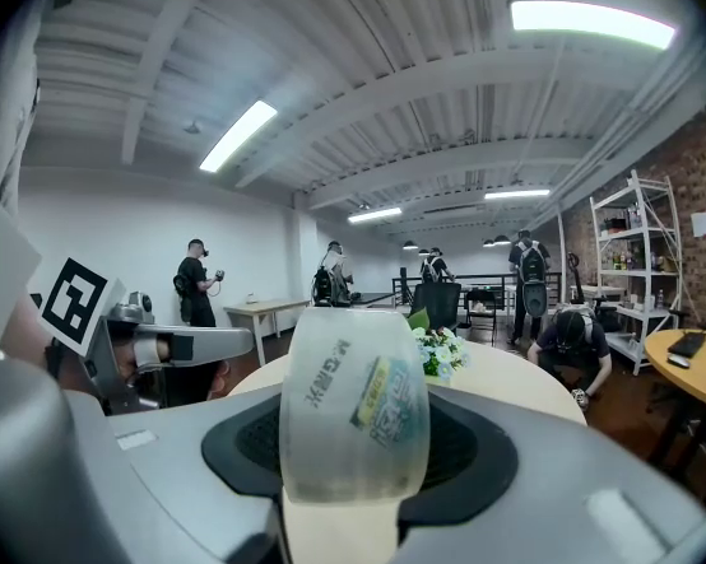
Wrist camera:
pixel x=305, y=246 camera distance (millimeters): 3841
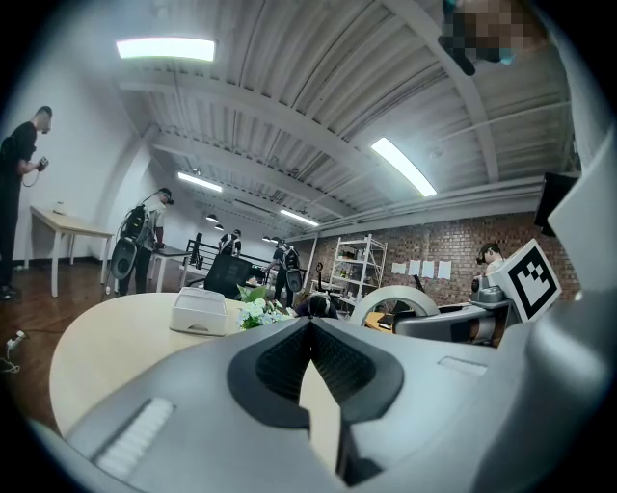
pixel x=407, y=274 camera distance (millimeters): 2365
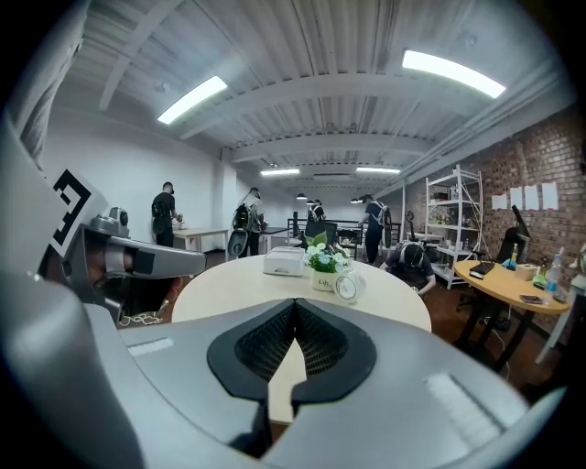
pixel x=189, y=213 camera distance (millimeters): 2652
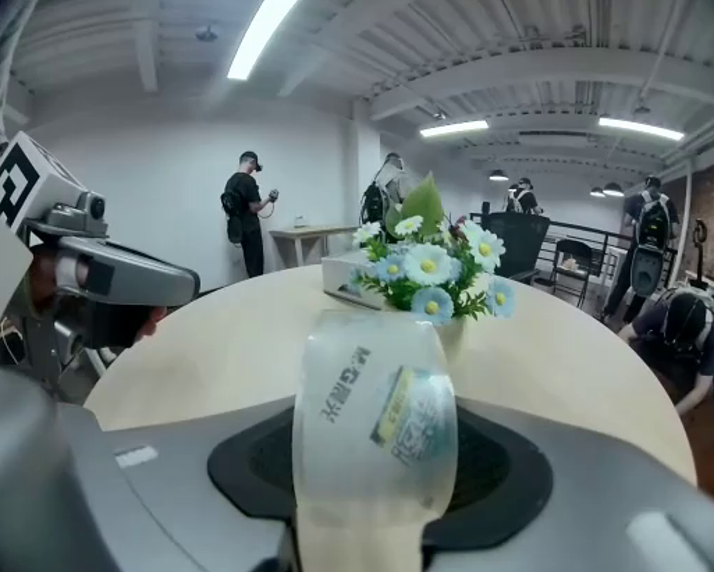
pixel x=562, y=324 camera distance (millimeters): 294
